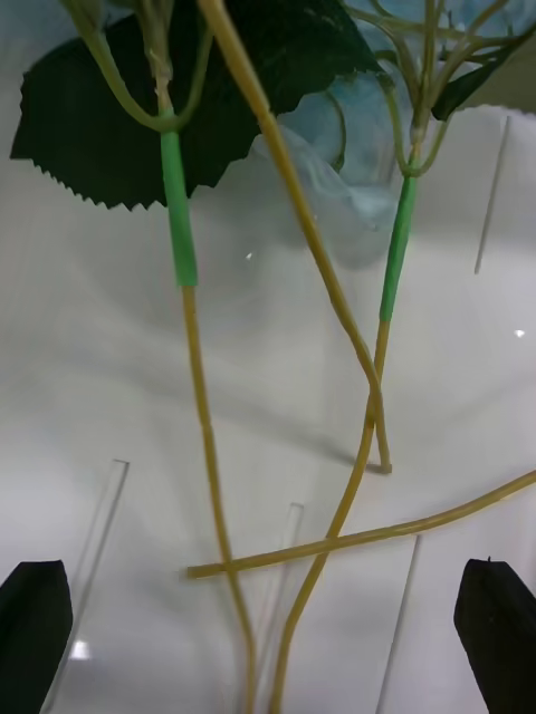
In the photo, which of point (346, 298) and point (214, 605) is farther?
point (346, 298)

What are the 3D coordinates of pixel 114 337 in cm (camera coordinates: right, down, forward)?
(-4.8, -0.6, 14.0)

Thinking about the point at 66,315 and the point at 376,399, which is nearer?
the point at 66,315

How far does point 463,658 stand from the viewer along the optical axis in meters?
0.157

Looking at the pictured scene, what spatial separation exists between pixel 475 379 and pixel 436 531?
5.9 cm

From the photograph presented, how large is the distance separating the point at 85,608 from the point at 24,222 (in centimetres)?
12.0

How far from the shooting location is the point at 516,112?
18.6 centimetres

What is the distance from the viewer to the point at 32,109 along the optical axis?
13.9 cm

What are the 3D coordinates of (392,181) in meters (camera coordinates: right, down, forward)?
(0.049, -0.068, 0.168)

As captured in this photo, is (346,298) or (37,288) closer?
(37,288)

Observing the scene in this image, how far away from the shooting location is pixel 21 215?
0.447 feet

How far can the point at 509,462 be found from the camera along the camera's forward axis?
0.556 ft

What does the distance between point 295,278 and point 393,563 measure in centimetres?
10.8

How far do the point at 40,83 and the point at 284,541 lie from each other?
0.171 m

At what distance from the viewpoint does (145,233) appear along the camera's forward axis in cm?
14.5

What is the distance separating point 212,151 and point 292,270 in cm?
4.9

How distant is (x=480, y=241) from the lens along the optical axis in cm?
17.6

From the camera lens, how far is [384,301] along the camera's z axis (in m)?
0.163

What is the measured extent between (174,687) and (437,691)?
0.305 feet

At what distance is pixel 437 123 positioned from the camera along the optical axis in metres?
0.177

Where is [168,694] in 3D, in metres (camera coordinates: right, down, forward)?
(-0.030, 0.103, 0.131)
